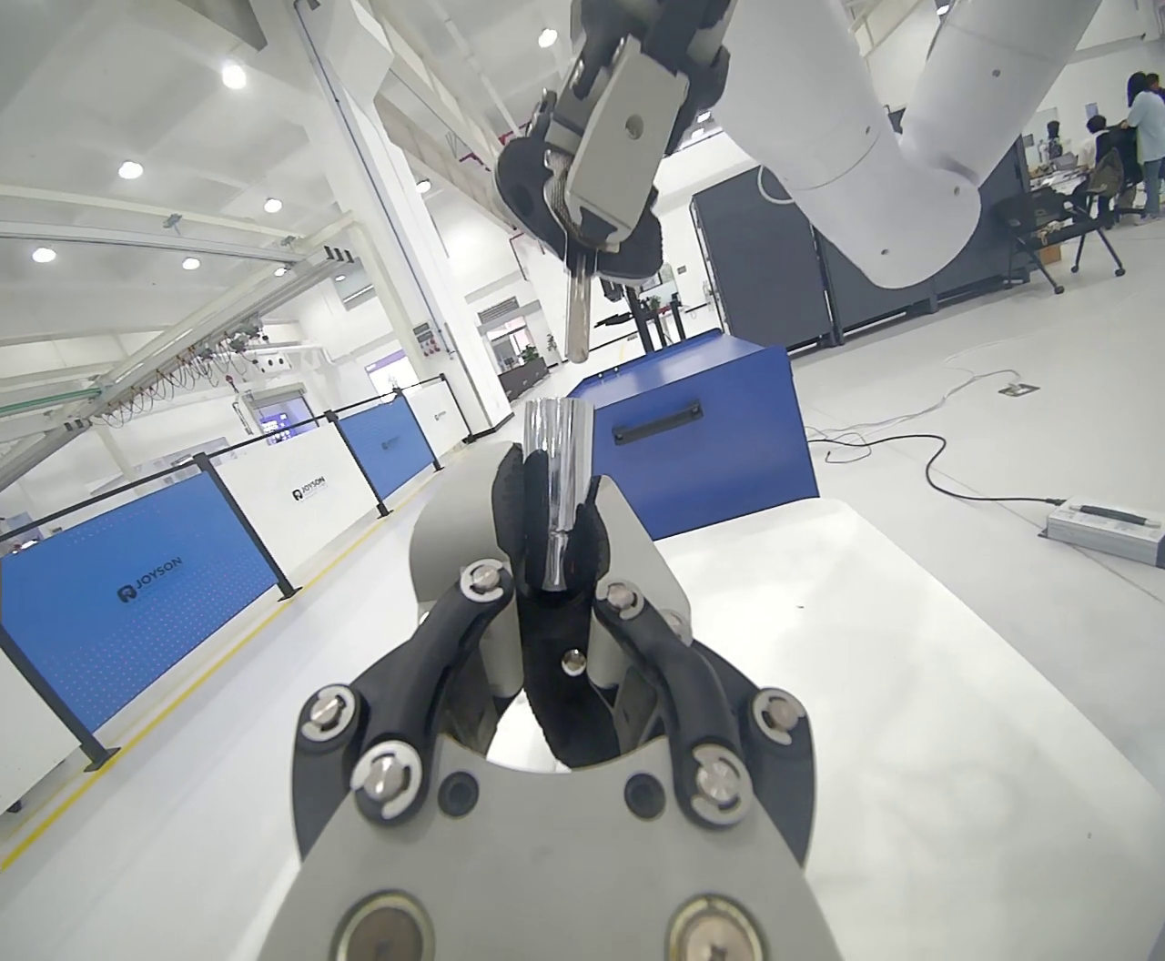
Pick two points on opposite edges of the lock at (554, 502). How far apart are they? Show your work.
Real size ≈ 4.9 cm
Opposite edges: (552, 587), (558, 398)
Size in the image = √((558 − 552)² + (587 − 398)²) = 189 px
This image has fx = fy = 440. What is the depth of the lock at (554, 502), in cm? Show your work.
Depth = focal length × real size ÷ size in the image = 440 × 4.9 ÷ 189 = 11.4 cm
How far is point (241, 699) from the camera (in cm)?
205.0
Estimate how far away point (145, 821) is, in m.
1.425
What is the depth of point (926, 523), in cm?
136.1
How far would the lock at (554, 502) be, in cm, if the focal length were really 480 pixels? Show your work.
Depth = focal length × real size ÷ size in the image = 480 × 4.9 ÷ 189 = 12.4 cm
